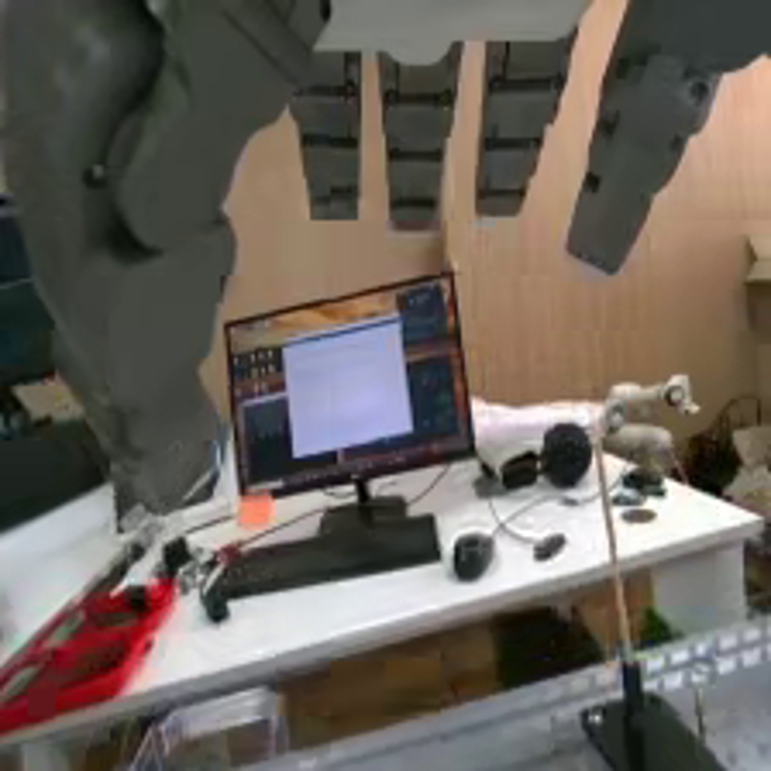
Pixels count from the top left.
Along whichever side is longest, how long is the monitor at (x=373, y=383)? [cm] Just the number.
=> 52.4
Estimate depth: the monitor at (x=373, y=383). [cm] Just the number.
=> 105.8
